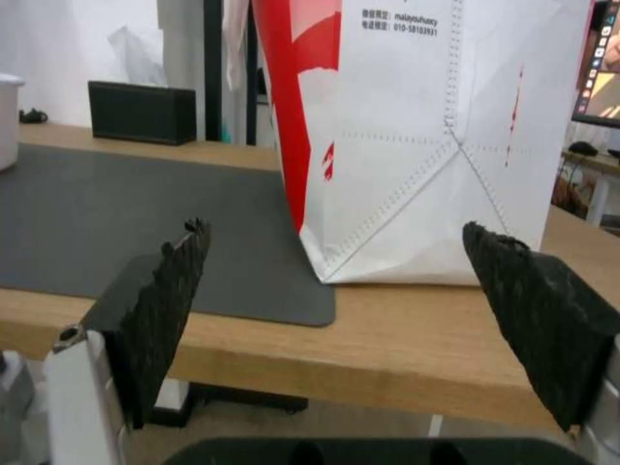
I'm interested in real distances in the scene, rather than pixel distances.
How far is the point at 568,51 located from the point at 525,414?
19.4 cm
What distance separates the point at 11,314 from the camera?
20.6 cm
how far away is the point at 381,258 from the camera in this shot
24.5 cm
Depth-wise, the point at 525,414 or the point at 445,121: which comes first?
the point at 525,414
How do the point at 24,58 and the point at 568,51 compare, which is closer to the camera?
the point at 568,51
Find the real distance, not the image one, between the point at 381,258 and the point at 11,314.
25.9 cm
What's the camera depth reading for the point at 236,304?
22.0 cm
